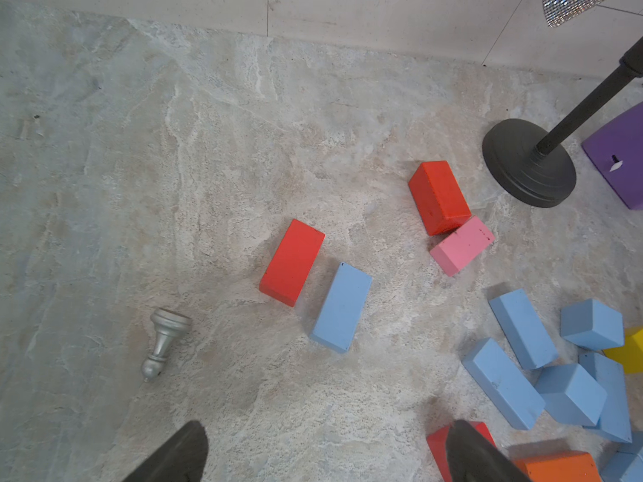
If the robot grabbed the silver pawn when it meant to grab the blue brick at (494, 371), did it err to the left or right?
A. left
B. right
A
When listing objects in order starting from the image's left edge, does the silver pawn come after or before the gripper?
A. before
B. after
A
